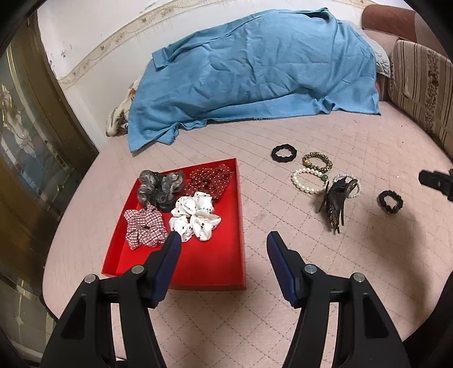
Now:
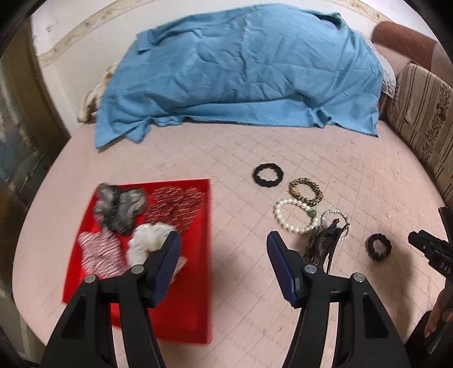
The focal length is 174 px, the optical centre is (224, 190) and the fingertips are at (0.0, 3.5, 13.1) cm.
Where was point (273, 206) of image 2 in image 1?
[291, 176]
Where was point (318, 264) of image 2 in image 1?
[335, 218]
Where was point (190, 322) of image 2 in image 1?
[226, 272]
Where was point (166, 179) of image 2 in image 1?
[199, 163]
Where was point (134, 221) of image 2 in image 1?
[174, 197]
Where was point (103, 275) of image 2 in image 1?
[147, 242]
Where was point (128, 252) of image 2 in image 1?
[170, 219]
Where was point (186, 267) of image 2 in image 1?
[221, 226]
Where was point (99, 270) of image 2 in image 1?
[143, 237]
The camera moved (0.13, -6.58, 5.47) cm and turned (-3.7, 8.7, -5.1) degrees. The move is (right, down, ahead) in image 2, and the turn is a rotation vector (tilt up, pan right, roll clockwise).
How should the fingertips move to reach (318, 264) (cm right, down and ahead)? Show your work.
Same point in image 1: (335, 218)
Lens distortion: too large to triangulate
Estimated depth ≈ 18.8 cm
Right of the camera ≈ 12.3 cm
Down from the camera ≈ 9.7 cm
From the fingertips = (right, down, depth) - fingertips = (12.3, 9.7, 18.8) - (0.0, 3.5, 13.1) = (12.3, 6.2, 5.7) cm
Between the fingers? no
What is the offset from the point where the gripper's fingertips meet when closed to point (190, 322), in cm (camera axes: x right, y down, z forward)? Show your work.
Same point in image 1: (226, 272)
Lens distortion: too large to triangulate
Estimated depth ≈ 16.7 cm
Right of the camera ≈ -4.2 cm
Down from the camera ≈ 16.3 cm
From the fingertips = (right, down, depth) - fingertips = (-4.2, 16.3, 16.7) - (0.0, 3.5, 13.1) = (-4.2, 12.8, 3.6) cm
Between the fingers? no
